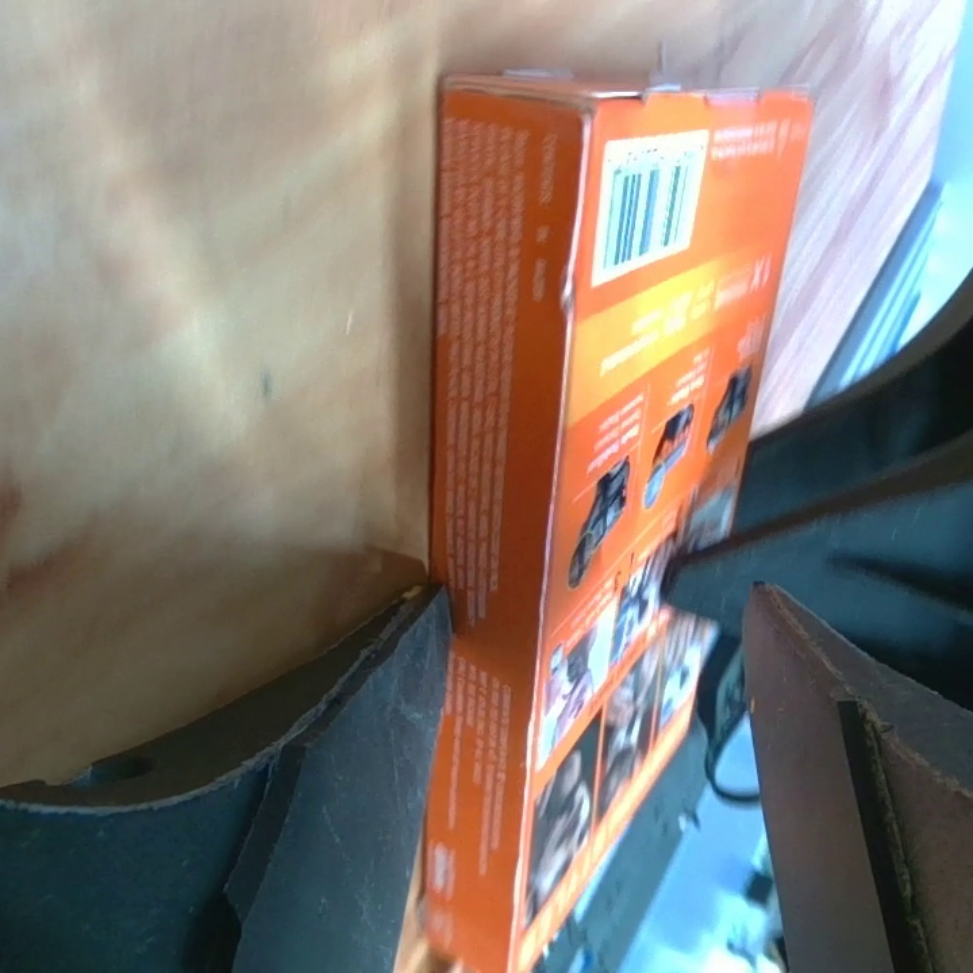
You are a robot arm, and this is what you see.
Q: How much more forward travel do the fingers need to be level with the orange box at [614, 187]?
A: 0.9 in
